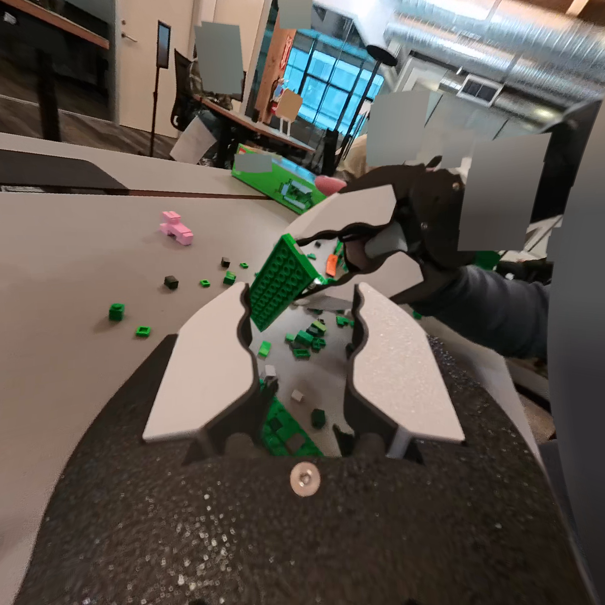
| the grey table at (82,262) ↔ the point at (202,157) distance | 294 centimeters |
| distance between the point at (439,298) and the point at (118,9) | 434 centimeters |
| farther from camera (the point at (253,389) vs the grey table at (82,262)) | the grey table at (82,262) |
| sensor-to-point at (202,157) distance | 263 centimeters |
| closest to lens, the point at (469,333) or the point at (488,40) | the point at (469,333) |
